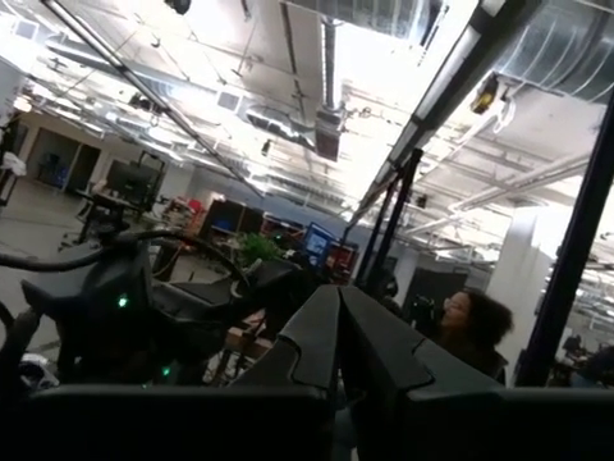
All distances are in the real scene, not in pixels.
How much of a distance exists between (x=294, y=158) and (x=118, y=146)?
2.361 m

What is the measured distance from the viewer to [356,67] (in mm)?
3629

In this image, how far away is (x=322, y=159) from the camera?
5458mm

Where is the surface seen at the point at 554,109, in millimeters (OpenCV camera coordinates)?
(1948, -950, 3237)

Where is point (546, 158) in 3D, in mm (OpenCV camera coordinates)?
(2314, -696, 3971)

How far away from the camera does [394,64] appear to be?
11.072 ft

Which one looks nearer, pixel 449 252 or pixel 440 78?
pixel 440 78

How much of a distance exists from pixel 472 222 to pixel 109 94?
4947 millimetres

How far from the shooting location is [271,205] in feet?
17.981

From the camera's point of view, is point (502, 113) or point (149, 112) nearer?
point (502, 113)

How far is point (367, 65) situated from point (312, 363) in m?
3.800

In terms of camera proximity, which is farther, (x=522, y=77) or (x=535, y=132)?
(x=535, y=132)

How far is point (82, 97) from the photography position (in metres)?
5.385

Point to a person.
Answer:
(473, 324)

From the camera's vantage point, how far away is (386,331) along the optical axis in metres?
0.076

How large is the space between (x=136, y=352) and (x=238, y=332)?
4.790 ft

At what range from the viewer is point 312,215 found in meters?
5.451

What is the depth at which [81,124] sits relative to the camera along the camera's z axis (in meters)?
5.470
